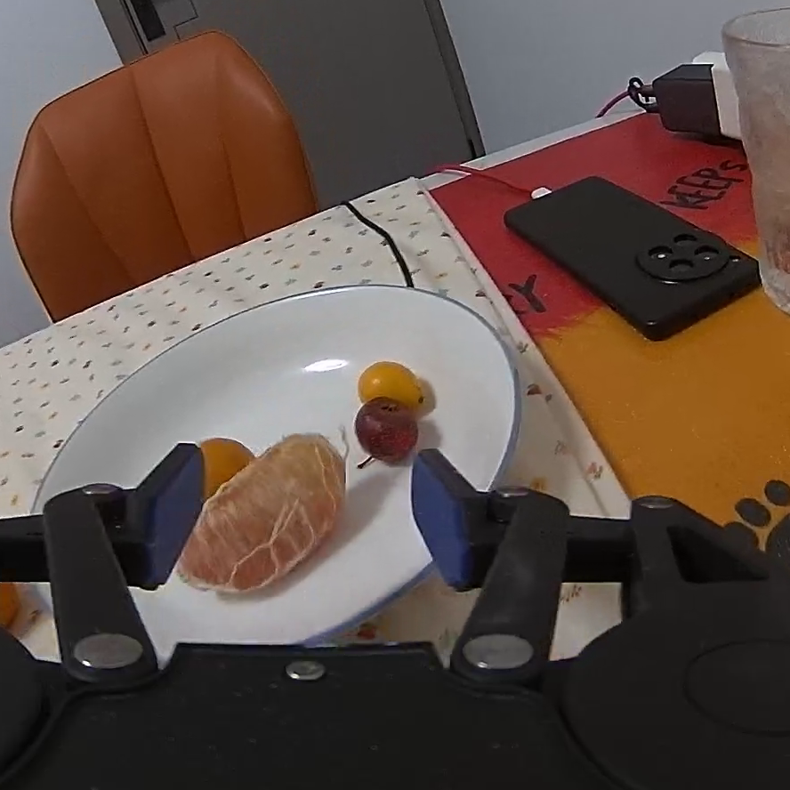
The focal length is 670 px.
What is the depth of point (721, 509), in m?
0.188
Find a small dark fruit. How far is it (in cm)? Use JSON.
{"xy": [385, 431], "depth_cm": 25.6}
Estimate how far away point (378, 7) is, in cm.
175.9
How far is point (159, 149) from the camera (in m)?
1.004
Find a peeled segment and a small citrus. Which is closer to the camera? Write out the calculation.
Peeled segment: pixel (270, 516), depth ≈ 22.7 cm
Small citrus: pixel (387, 382), depth ≈ 27.7 cm
Comparison: 22.7 < 27.7
Closer to the camera: peeled segment
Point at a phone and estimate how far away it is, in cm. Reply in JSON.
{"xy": [634, 253], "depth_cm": 31.7}
